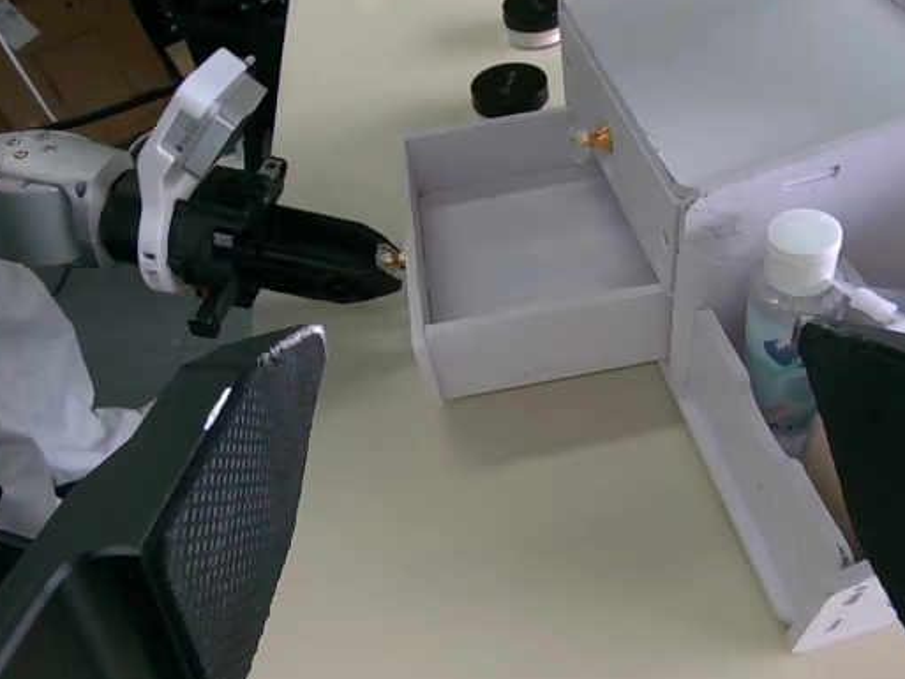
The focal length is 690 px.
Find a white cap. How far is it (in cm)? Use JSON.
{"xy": [803, 235], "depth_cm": 21.9}
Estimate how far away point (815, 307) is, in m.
0.224
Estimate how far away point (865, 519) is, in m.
0.086
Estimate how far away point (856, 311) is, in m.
0.214
